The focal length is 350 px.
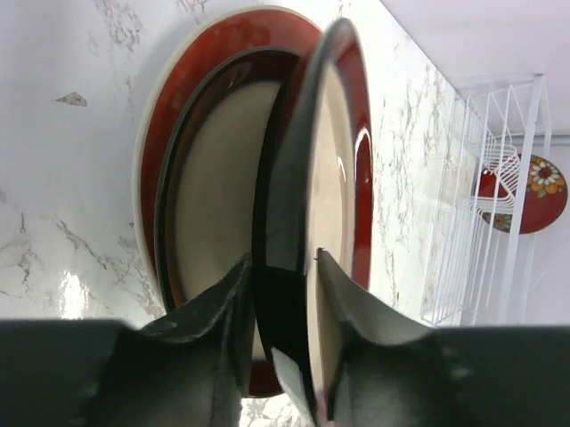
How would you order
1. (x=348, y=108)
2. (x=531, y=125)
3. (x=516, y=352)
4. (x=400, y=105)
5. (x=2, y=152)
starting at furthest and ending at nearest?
1. (x=531, y=125)
2. (x=400, y=105)
3. (x=348, y=108)
4. (x=2, y=152)
5. (x=516, y=352)

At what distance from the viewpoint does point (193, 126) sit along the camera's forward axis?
15.9 centimetres

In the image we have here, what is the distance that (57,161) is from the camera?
148 mm

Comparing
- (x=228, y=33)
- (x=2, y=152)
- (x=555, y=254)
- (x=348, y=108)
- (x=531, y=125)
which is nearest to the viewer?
(x=2, y=152)

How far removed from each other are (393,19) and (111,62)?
0.314 meters

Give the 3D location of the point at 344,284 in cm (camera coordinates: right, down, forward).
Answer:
(1.6, 2.0, 10.3)

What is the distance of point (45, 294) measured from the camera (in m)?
0.150

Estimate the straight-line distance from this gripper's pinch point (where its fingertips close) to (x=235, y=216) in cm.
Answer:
5.4

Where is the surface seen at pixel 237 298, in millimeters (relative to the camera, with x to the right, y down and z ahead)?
(-14, 23, 95)

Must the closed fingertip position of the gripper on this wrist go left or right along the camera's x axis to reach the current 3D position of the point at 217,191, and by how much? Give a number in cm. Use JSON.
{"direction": "left", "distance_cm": 3.6}

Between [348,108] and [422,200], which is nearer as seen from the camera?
[348,108]

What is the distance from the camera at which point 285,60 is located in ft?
0.649

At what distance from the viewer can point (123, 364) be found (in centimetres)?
3.7

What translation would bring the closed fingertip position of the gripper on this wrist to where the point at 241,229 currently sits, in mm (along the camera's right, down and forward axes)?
(-25, -10, 46)

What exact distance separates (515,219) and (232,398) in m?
0.501

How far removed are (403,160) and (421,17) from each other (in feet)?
0.509

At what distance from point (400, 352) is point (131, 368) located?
3.1 cm

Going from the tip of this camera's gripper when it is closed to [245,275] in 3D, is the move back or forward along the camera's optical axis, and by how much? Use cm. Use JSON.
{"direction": "back", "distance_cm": 3.5}

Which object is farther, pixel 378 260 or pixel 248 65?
pixel 378 260

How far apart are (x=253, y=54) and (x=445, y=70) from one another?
407 millimetres

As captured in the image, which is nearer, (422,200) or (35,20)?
(35,20)

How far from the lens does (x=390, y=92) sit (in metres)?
0.382

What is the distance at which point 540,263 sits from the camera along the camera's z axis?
75.9cm

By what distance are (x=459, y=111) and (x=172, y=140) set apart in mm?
567

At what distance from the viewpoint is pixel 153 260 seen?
14.1cm

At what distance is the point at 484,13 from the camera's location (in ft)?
1.131

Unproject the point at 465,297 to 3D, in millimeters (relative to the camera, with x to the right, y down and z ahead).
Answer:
(399, 189, 789)
